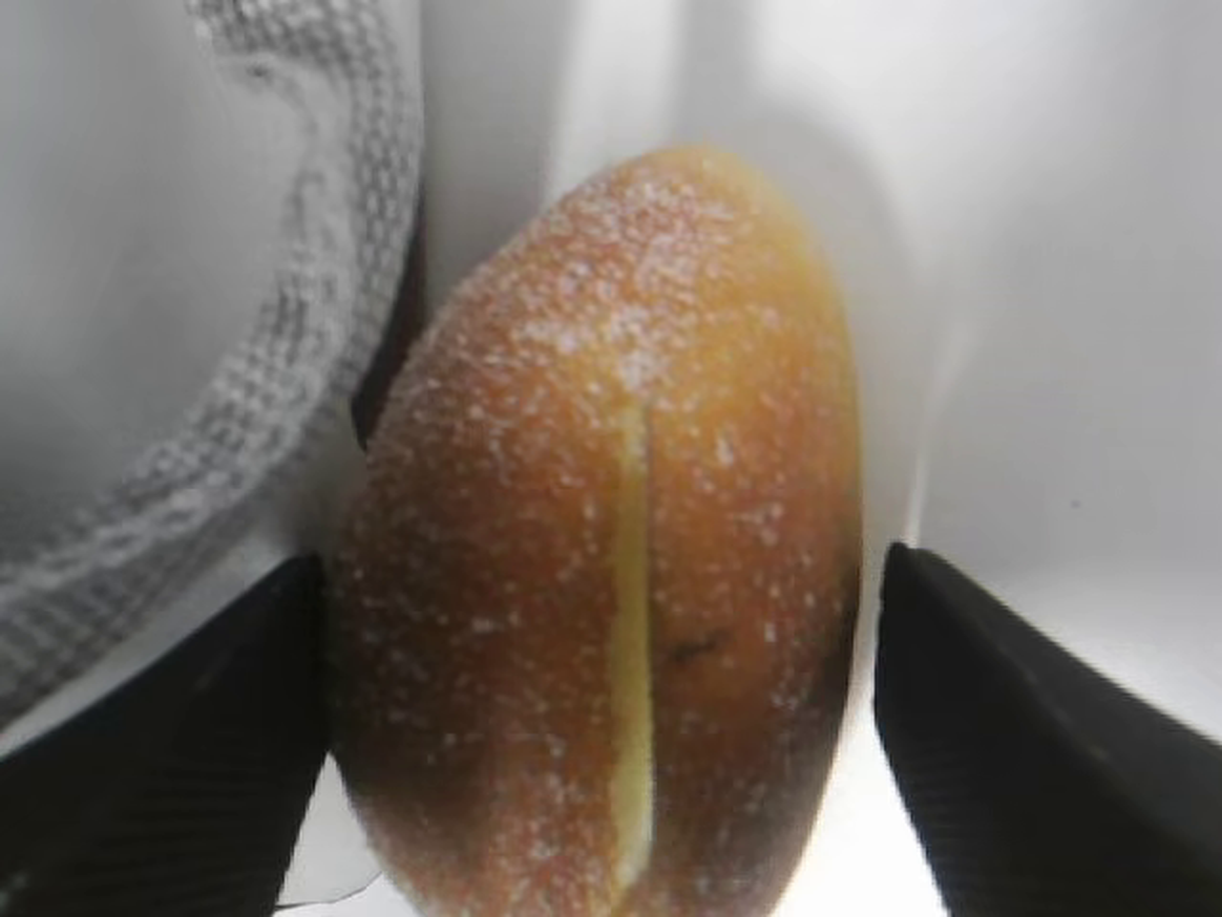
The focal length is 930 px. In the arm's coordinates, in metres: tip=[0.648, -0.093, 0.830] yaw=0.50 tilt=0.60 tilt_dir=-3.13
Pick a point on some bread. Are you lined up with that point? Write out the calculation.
Bread: pixel (596, 564)
Where the gripper would land if it went straight down: (606, 620)
Gap right in the picture ≈ 0.012 m
Gap up in the picture ≈ 0.015 m
Picture right, in the arm's axes = (cos(yaw), sin(yaw)) = (cos(0.50), sin(0.50)) = (0.878, 0.479)
Picture up, in the arm's axes = (-sin(yaw), cos(yaw)) = (-0.479, 0.878)
Move = gap right × picture right + gap up × picture up = 0.012 × (0.878, 0.479) + 0.015 × (-0.479, 0.878) = (0.003, 0.019) m
Goal = tip + move = (0.648, -0.093) + (0.003, 0.019) = (0.651, -0.074) m
Length of the move = √(0.003² + 0.019²) = 0.019 m
Lined up (within 0.02 m)? 0.019 < 0.02, so yes
